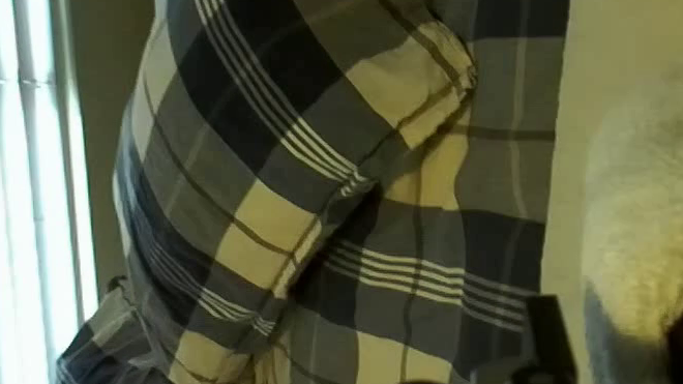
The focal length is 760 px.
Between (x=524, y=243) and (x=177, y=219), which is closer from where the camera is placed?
(x=524, y=243)

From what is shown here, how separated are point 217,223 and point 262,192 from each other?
0.088 metres

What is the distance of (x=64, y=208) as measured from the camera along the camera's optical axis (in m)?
1.594

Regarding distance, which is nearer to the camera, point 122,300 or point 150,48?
point 150,48

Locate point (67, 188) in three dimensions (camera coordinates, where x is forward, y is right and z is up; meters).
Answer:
(1.591, -0.518, 0.001)

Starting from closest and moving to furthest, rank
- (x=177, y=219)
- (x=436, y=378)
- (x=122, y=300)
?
(x=436, y=378), (x=177, y=219), (x=122, y=300)

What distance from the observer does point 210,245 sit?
0.887 m

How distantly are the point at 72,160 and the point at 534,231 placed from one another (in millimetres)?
1180

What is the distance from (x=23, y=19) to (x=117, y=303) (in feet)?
1.914

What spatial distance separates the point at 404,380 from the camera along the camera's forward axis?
78.2 cm

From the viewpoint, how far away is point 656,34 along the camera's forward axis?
40.4 centimetres

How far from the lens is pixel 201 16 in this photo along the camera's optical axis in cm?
80.0

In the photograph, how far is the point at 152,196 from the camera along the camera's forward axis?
0.926 meters

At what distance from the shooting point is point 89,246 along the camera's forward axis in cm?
160.3

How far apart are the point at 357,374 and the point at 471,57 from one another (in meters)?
0.391

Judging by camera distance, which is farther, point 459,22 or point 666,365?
point 459,22

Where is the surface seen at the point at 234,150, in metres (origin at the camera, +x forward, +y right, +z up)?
(0.797, -0.104, 0.040)

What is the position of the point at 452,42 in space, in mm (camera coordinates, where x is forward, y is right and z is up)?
(669, 98, 130)

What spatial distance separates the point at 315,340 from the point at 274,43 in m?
0.366

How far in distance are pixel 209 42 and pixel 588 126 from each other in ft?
1.455

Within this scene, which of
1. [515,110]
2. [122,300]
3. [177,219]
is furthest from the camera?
[122,300]

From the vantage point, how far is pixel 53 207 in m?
1.584

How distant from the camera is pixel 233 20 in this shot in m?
0.764
